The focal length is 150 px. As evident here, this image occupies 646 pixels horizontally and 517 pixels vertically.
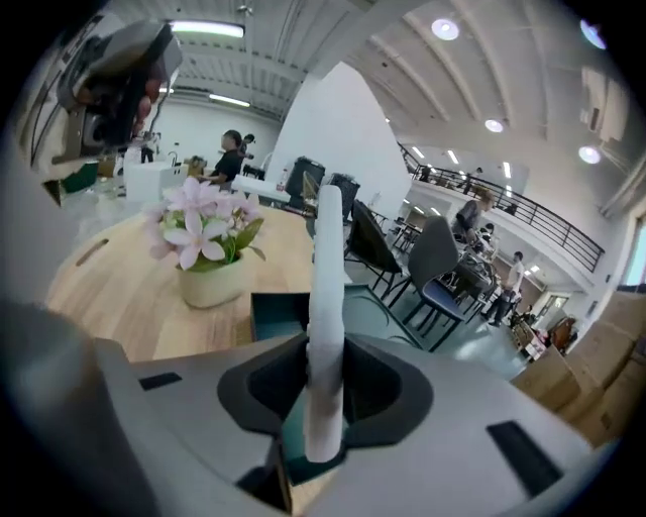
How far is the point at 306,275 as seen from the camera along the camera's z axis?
0.439 metres

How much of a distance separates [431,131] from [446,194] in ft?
9.961

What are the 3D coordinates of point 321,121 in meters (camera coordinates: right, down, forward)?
(-0.089, -2.470, 2.200)

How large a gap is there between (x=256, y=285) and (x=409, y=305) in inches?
68.50

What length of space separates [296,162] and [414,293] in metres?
2.875

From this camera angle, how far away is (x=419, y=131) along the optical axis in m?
4.846

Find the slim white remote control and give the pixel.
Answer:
(325, 304)

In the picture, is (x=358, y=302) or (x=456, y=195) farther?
(x=456, y=195)

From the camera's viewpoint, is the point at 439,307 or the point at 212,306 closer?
the point at 212,306

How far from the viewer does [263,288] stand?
1.055 ft

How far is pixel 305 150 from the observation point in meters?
2.413

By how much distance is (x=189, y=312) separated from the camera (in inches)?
7.53

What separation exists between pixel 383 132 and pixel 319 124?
176.8cm

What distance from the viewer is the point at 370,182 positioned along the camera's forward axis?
358.5cm

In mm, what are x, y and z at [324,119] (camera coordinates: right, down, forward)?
(-35, -2526, 2200)

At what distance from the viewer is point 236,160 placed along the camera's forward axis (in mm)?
1529

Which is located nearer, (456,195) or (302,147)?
(302,147)

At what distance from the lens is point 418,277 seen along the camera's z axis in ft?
2.665
